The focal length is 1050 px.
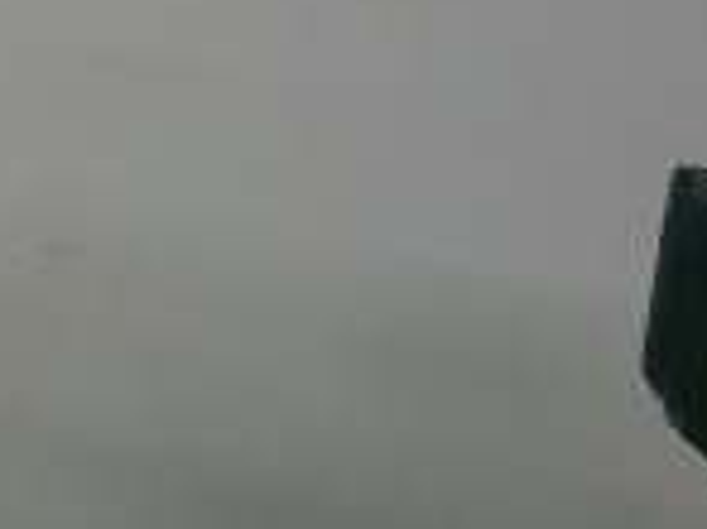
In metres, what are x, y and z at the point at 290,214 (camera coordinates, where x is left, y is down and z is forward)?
(0.010, -0.008, 0.168)

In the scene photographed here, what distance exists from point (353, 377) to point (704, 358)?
0.208 ft

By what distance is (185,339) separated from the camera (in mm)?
154

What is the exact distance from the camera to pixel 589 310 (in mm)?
163

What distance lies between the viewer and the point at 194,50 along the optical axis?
7.32 inches

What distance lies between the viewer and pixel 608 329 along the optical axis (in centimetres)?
16.1

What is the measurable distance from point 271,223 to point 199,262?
0.044 feet

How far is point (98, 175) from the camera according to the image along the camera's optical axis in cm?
16.9

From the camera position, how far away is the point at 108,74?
0.181 metres

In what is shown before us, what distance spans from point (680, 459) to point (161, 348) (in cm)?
7.1

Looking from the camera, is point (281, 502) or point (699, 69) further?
point (699, 69)

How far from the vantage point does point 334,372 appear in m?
0.153

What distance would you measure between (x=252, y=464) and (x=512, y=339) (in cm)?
4.2

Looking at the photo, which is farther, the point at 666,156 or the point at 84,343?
the point at 666,156

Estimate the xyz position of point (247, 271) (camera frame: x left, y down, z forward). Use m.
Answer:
(0.017, 0.001, 0.161)

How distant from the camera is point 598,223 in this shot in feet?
0.561

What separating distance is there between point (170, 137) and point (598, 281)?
0.071m

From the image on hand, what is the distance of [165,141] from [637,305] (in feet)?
0.252

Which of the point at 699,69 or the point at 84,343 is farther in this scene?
the point at 699,69

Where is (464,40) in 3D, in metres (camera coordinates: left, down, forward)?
(-0.019, -0.040, 0.191)

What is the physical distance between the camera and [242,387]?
0.151 m
